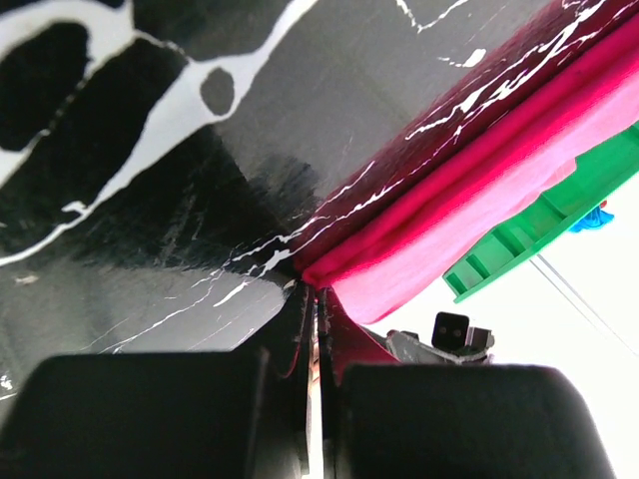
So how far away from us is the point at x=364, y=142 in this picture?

0.087 metres

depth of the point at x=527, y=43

0.101 metres

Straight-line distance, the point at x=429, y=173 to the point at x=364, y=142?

0.061 metres

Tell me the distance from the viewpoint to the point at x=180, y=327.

0.107 metres

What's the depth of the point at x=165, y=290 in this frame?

0.084 metres

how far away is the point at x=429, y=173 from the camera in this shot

0.141 metres

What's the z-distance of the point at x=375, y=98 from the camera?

0.076 metres

